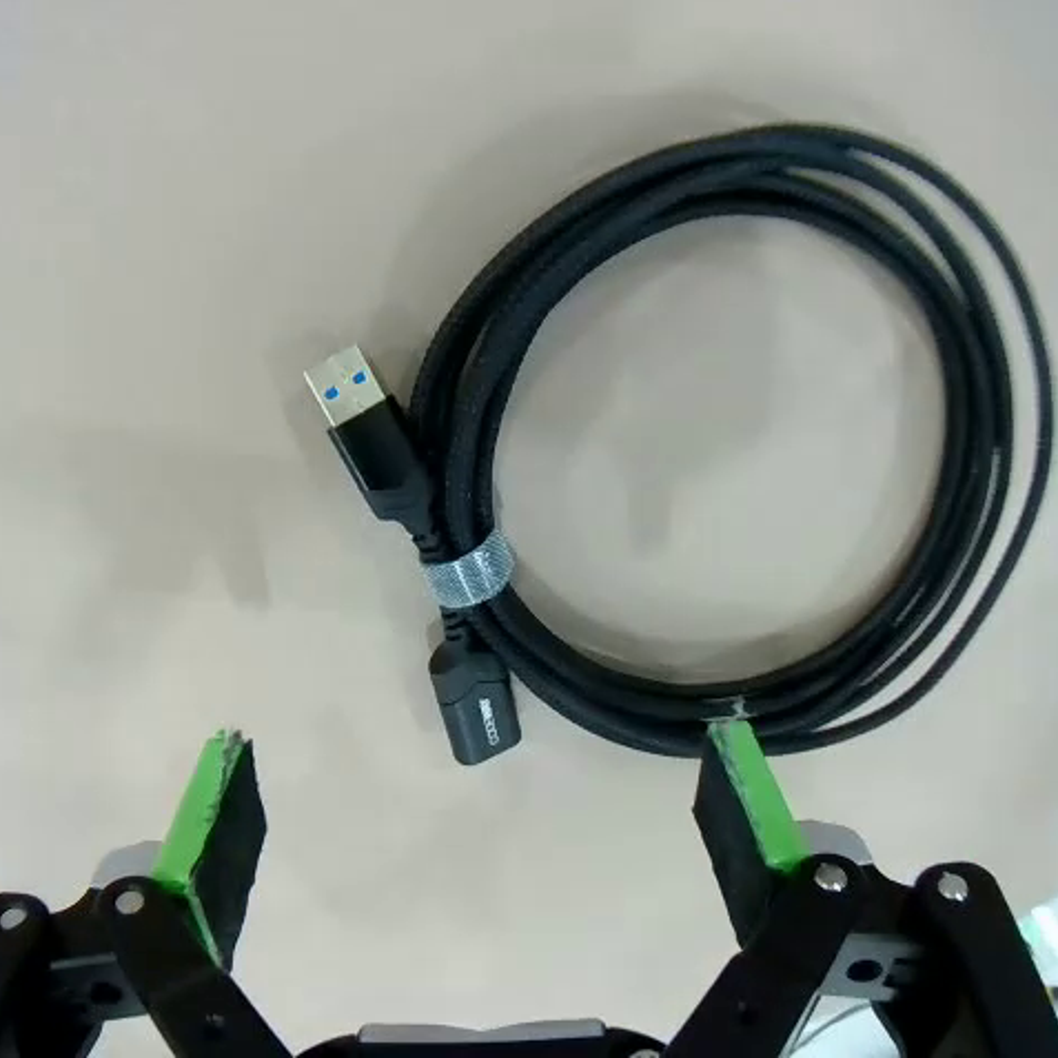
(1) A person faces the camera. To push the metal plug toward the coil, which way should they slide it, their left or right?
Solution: Left.
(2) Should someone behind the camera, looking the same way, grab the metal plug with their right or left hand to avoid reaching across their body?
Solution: Left.
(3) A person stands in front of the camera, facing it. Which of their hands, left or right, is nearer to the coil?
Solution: Left.
